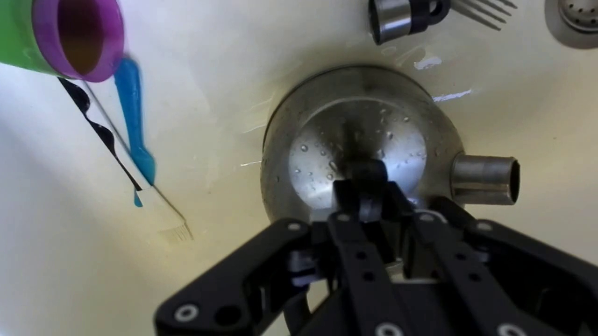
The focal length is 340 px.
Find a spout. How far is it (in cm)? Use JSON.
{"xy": [486, 179], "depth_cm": 21.3}
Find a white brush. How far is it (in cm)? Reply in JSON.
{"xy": [160, 212], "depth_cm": 40.2}
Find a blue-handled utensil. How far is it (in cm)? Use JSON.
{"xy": [133, 116], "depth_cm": 34.2}
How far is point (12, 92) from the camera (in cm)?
32.0
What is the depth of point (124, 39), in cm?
30.4
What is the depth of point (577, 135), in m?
0.36
